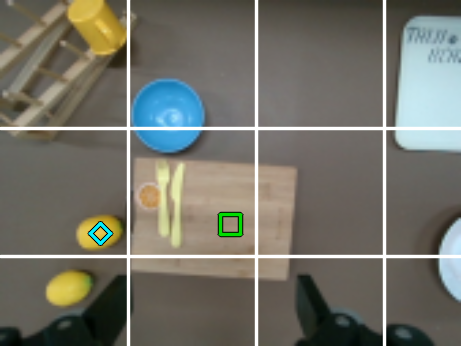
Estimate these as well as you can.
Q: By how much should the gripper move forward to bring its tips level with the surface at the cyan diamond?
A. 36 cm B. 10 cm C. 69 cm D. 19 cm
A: A
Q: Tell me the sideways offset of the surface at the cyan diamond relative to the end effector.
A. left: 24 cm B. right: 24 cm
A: A
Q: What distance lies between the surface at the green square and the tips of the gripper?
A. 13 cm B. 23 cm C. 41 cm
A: C
